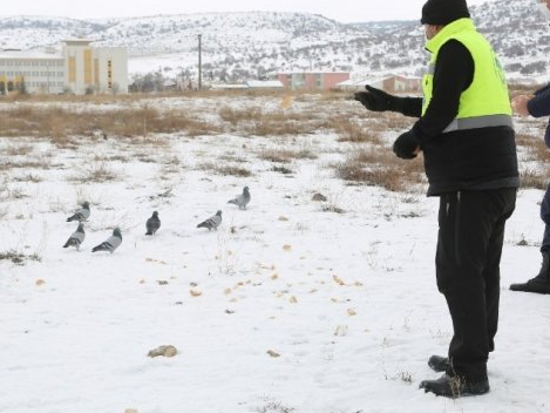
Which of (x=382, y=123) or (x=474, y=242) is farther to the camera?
(x=382, y=123)

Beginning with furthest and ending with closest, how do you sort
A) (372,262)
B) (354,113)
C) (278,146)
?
(354,113), (278,146), (372,262)

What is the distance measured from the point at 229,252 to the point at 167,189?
4210mm

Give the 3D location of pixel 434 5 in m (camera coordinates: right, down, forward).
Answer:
(0.87, -1.10, 3.68)

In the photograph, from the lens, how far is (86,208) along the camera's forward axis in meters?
8.46

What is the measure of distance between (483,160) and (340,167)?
9008mm

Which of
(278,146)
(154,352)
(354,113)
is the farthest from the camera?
(354,113)

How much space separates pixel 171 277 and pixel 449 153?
3434 mm

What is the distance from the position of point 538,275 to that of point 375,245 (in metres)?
2.10

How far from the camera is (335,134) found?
63.2 feet

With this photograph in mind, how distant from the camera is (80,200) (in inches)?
386

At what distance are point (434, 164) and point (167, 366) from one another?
209cm

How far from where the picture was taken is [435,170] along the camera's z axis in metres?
3.82

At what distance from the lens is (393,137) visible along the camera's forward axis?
737 inches

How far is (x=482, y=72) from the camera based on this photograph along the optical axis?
362 cm

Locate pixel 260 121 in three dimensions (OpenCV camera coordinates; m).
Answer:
(-0.48, -2.91, 22.89)

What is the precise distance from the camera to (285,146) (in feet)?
55.2

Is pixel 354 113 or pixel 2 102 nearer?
pixel 354 113

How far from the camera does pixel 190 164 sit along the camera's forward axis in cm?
1365

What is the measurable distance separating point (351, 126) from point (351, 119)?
3672mm

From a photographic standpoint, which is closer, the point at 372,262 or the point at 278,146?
the point at 372,262

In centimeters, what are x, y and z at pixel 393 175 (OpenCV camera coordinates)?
(203, -54, 1170)

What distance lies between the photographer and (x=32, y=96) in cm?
3913
